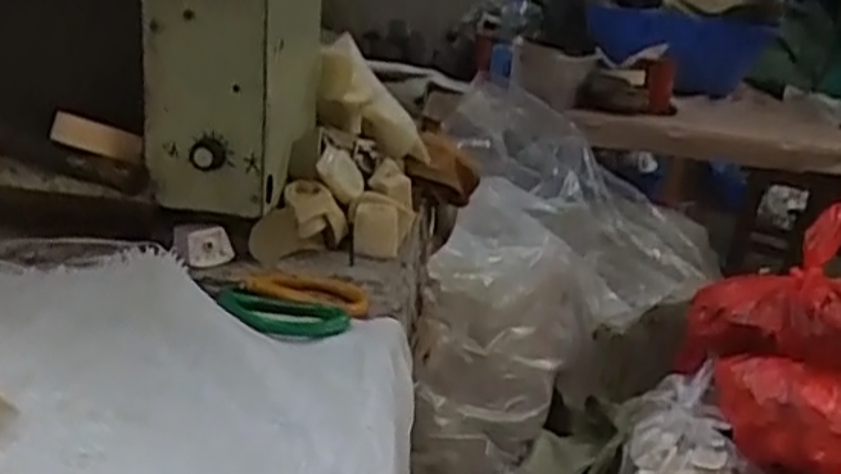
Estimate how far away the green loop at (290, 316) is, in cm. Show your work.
Opposite edges: (215, 299), (350, 325)
Real size ≈ 9.6 cm
Size in the image = sqrt((350 - 215)^2 + (325 - 299)^2) = 137 px
Focal length ≈ 880 px
Depth = focal length * real size / size in the image = 880 * 9.6 / 137 = 61.7 cm
